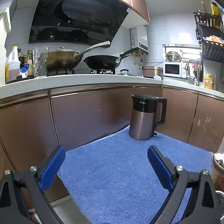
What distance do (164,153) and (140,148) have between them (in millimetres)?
128

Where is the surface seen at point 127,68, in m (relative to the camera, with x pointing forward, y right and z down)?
(1.487, 0.241, -0.659)

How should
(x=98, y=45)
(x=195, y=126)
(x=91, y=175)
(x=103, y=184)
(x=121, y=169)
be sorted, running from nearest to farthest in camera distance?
(x=103, y=184)
(x=91, y=175)
(x=121, y=169)
(x=98, y=45)
(x=195, y=126)

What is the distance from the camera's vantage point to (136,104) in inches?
21.67

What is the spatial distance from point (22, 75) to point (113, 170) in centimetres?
69.4

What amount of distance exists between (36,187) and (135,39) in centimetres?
179.0

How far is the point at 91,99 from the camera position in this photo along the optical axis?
495 mm

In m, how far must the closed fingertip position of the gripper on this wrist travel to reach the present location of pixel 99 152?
0.370

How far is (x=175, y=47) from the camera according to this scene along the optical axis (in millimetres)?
1373

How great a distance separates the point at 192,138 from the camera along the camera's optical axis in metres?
0.954

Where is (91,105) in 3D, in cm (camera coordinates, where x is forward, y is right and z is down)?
(50.0, -9.8, -3.3)

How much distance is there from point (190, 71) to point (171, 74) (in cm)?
38.1

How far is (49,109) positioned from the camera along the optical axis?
360 mm

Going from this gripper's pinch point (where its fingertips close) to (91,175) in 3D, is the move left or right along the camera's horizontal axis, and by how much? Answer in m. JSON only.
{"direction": "left", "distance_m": 0.065}

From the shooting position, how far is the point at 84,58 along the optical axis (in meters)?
0.991

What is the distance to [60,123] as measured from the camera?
40.6cm

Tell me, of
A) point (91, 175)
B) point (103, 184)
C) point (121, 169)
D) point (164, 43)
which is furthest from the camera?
point (164, 43)

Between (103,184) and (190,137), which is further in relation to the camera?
(190,137)

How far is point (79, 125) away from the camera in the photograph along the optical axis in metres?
0.479

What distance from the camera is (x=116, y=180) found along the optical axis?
309 millimetres

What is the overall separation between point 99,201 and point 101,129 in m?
0.393

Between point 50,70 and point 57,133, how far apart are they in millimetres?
425

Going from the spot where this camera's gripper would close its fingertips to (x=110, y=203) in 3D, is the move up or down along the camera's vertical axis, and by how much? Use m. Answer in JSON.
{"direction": "down", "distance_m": 0.222}

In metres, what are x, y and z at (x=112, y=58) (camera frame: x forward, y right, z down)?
(0.753, 0.009, -0.415)

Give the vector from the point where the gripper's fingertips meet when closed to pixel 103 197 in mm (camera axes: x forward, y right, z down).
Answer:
(112, -15, 216)

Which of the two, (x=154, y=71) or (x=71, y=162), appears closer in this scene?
(x=71, y=162)

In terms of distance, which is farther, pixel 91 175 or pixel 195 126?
pixel 195 126
